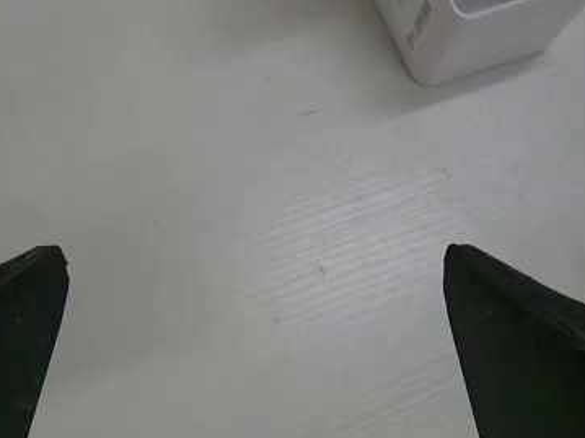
Tell me how far it is between the spot at (509, 166) and the spot at (510, 412). I need it in inches. Roughly is fine. Digits only.

10

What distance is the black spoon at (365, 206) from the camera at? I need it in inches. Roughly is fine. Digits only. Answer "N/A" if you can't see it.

N/A

Work out how far the table at (77, 35) is from the spot at (292, 2). I need it in inches. Roughly is fine. Digits only. Answer "N/A" if you can't see it.

5

